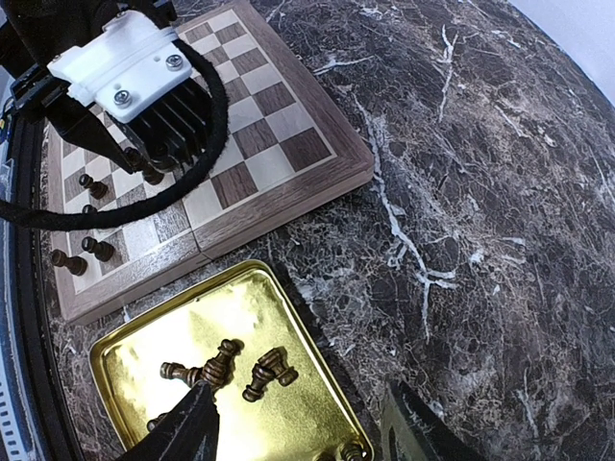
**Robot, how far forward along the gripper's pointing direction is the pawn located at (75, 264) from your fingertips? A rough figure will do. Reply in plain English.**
Ignoring sideways offset, the pawn located at (75, 264) is ahead of the fingertips along the approach axis by 13 centimeters.

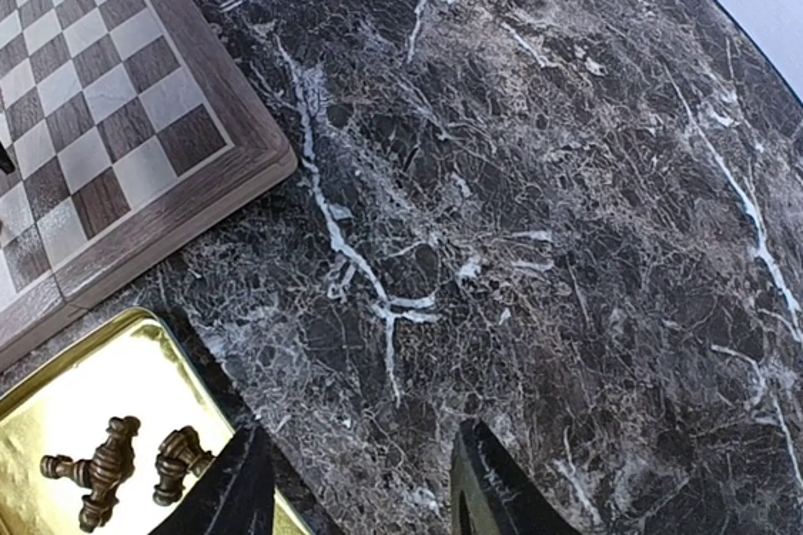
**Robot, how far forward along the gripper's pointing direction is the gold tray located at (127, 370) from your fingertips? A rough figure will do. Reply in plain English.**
Ignoring sideways offset, the gold tray located at (127, 370) is ahead of the fingertips along the approach axis by 10 centimeters.

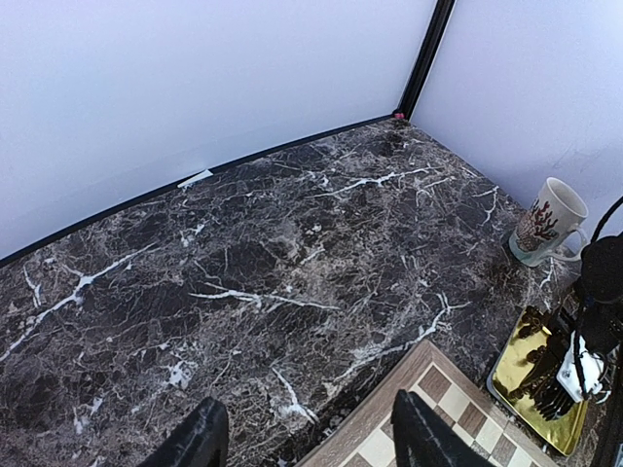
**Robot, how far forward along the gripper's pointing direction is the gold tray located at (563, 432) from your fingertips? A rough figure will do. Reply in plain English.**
Ignoring sideways offset, the gold tray located at (563, 432) is ahead of the fingertips along the approach axis by 10 centimeters.

